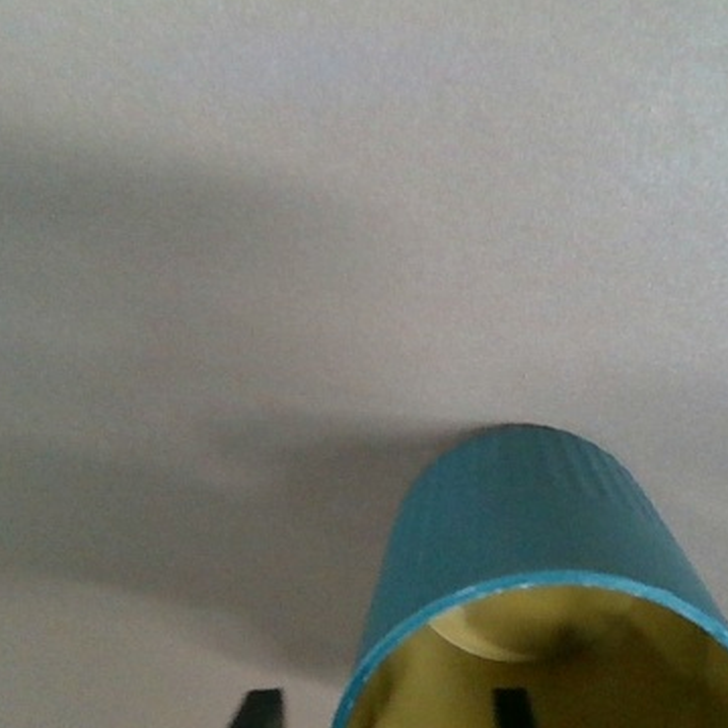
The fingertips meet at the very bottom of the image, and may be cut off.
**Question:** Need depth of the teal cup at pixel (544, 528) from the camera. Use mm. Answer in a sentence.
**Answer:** Its depth is about 141 mm.

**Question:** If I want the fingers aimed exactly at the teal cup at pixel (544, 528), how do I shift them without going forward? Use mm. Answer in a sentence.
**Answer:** Move the gripper 29 mm right and 46 mm up.

